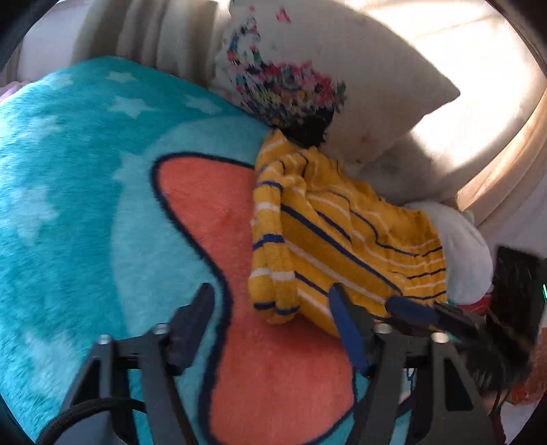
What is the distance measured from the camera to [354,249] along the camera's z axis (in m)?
0.206

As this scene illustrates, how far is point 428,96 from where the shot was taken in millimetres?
194

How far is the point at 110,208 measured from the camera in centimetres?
11.6

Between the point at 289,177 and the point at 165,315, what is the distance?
0.136 m

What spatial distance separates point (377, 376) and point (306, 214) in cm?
12.4

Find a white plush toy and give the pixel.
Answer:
(468, 253)

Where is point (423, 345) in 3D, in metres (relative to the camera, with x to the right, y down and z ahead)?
(0.063, 0.048, 0.061)

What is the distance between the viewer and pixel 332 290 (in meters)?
0.106

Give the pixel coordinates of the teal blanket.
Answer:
(68,191)

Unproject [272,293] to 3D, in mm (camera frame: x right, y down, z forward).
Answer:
(1, 35, 115)

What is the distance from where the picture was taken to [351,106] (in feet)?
0.795

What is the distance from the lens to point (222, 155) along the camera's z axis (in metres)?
0.213

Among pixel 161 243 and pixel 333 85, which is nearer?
pixel 161 243

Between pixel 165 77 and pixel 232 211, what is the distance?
293 millimetres

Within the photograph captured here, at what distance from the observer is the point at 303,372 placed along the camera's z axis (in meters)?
0.128

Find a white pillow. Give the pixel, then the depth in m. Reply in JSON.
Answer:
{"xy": [342, 68], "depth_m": 0.198}

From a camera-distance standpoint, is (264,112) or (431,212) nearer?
(264,112)

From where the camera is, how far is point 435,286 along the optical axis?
271mm

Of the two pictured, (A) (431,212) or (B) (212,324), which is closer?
(B) (212,324)

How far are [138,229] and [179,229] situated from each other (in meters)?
0.030
